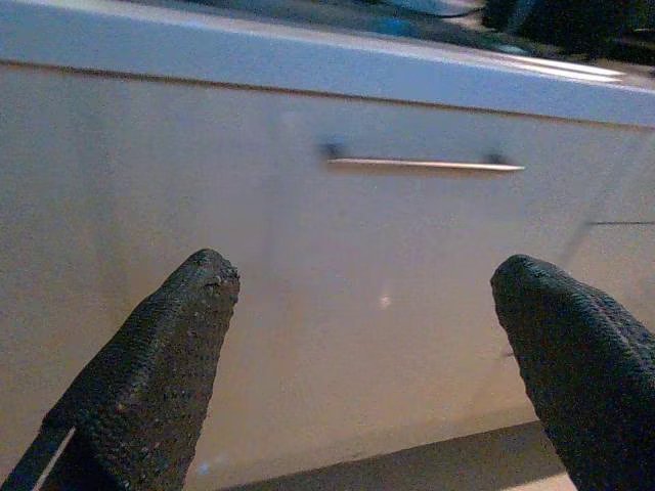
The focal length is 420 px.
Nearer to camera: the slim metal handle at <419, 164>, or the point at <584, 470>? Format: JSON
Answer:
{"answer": "point at <584, 470>"}
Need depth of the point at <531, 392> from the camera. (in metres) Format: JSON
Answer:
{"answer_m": 0.084}
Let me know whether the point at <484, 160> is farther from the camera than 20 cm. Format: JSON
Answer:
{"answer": true}
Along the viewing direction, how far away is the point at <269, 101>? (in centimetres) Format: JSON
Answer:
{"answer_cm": 30.6}
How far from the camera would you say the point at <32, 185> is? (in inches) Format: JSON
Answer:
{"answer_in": 11.9}
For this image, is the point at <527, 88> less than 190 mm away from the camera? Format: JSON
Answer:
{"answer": false}
